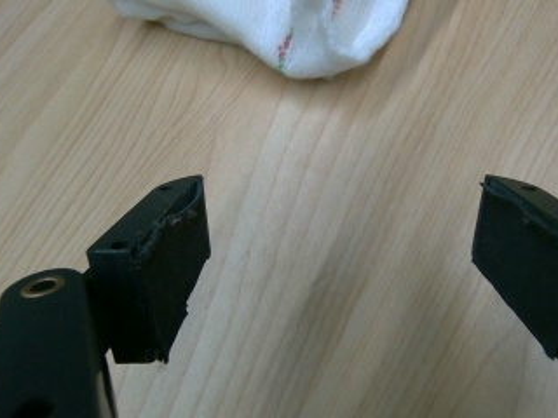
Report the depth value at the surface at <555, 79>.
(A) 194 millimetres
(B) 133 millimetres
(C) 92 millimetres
B
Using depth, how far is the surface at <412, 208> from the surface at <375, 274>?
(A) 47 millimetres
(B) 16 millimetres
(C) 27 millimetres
C
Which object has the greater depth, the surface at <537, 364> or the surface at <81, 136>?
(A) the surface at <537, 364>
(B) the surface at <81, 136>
B
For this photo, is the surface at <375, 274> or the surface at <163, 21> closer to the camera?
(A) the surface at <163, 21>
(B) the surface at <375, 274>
B
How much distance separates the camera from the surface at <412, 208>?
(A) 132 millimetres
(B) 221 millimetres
A
